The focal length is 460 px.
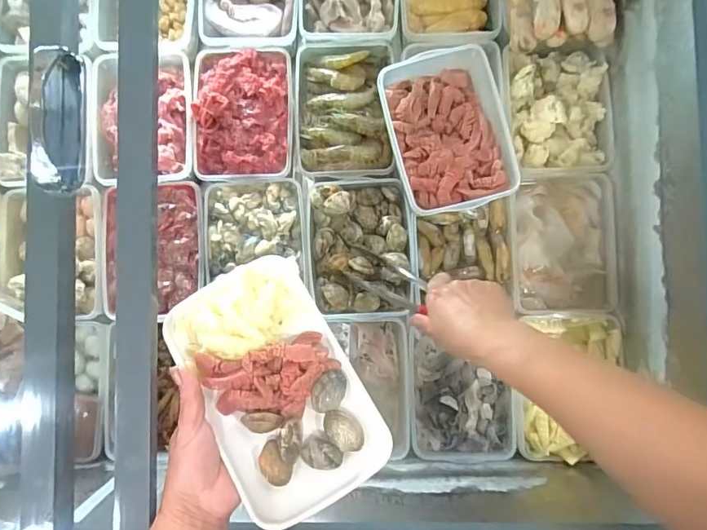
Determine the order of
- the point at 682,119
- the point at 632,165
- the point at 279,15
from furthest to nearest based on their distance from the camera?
1. the point at 279,15
2. the point at 632,165
3. the point at 682,119

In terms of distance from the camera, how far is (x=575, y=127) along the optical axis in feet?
1.939

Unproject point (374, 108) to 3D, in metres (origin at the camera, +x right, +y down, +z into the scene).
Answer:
(0.025, -0.196, 0.577)

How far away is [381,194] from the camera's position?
0.606m

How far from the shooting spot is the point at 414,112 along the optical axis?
0.545 metres

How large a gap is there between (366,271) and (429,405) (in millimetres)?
190

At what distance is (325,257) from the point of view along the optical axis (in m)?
0.599

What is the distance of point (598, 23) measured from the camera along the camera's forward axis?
54.8 cm

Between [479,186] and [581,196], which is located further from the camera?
[581,196]

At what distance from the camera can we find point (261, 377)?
1.305ft

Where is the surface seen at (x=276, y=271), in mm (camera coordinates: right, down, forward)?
(-72, 6, 420)

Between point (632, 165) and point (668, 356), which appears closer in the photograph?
point (668, 356)

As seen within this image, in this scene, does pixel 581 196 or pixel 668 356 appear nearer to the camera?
pixel 668 356

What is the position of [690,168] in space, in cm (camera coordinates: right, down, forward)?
(31.9, -9.2, 45.4)

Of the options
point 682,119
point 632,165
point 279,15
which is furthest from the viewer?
point 279,15

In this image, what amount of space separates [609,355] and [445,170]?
30.3cm

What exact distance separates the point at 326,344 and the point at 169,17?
1.705 ft

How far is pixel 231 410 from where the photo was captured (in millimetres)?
406

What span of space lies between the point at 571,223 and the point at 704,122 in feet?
0.613

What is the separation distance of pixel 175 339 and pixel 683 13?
0.575 m

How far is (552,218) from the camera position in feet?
2.002

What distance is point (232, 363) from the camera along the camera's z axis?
0.402 m

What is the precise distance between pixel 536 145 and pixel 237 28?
1.352 feet
